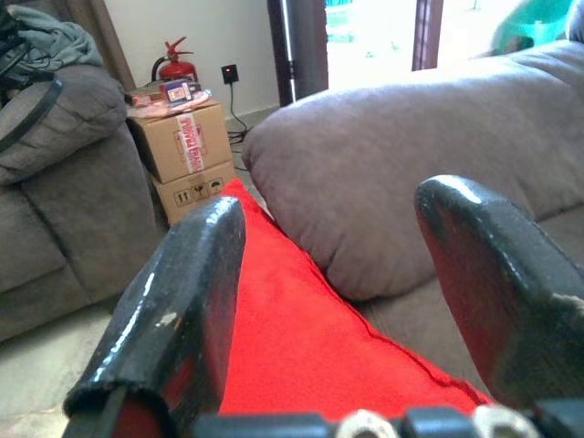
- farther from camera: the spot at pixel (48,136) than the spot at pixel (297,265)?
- Yes.
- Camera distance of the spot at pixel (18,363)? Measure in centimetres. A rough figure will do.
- ~87 centimeters.
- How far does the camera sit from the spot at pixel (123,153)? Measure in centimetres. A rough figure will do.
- ~78 centimeters.
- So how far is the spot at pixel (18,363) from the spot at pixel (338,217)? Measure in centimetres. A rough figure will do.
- ~93 centimeters.
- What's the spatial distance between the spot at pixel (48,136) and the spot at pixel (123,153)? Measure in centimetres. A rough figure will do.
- ~14 centimeters.
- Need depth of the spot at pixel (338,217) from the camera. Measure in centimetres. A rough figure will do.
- ~34 centimeters.
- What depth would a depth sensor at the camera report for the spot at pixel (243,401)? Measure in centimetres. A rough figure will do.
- ~27 centimeters.
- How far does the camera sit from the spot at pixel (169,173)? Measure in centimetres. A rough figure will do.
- ~104 centimeters.
